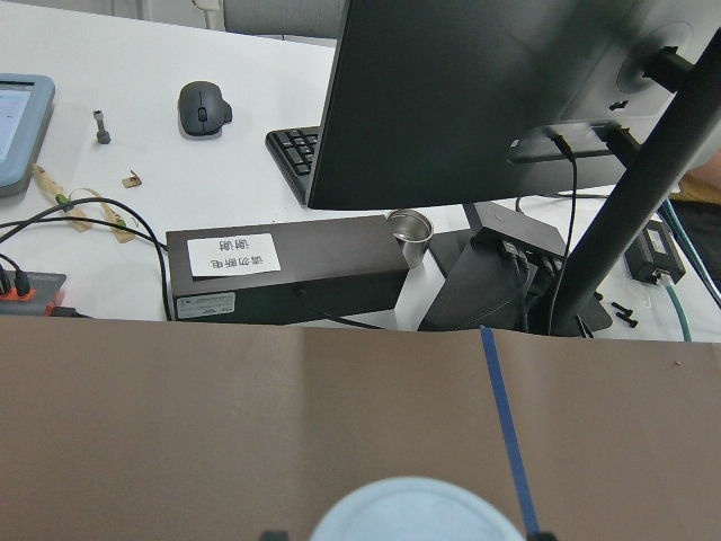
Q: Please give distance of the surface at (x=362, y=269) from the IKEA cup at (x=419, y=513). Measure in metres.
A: 0.333 metres
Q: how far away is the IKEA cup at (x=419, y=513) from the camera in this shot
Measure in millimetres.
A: 190 millimetres
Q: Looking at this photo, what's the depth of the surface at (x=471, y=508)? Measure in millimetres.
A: 192 millimetres
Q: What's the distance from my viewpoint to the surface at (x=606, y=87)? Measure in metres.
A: 0.435 metres
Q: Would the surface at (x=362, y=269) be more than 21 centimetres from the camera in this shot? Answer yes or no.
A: yes
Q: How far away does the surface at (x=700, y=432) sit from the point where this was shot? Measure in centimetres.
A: 41.7 centimetres
